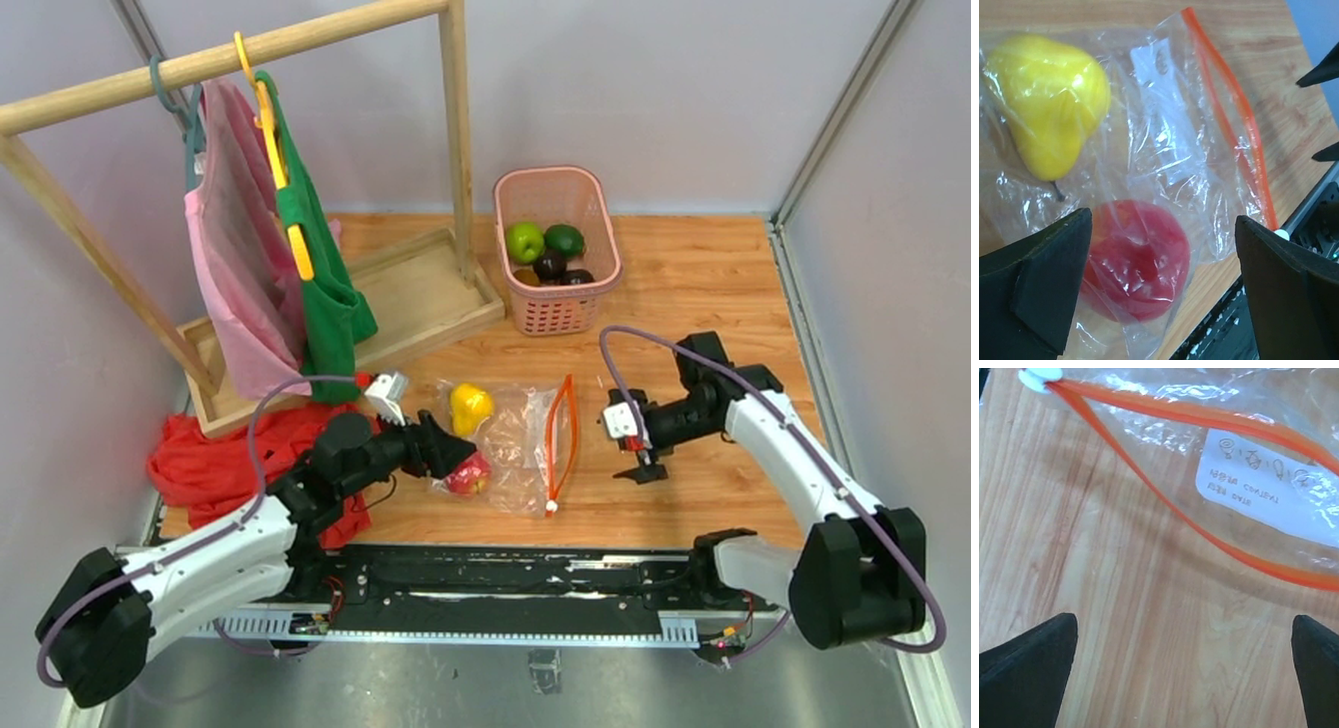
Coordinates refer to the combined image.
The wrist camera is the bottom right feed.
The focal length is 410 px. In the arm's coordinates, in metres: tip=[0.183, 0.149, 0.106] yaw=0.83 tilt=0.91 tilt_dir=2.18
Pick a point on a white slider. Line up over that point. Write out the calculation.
White slider: at (1037, 368)
Where the gripper would land: (1145, 607)
Offset right in the picture ≈ -0.055 m
Offset up in the picture ≈ 0.102 m
Picture right, in the arm's axes = (cos(yaw), sin(yaw)) = (cos(0.83), sin(0.83)) = (0.675, 0.738)
Picture up, in the arm's axes = (-sin(yaw), cos(yaw)) = (-0.738, 0.675)
Move = offset right × picture right + offset up × picture up = -0.055 × (0.675, 0.738) + 0.102 × (-0.738, 0.675) = (-0.112, 0.028) m
Goal = tip + move = (0.183, 0.149) + (-0.112, 0.028) = (0.071, 0.177) m
Distance to move = √((-0.112)² + 0.028²) = 0.115 m
Lined up already (within 0.02 m)? 0.115 ≥ 0.02, so no
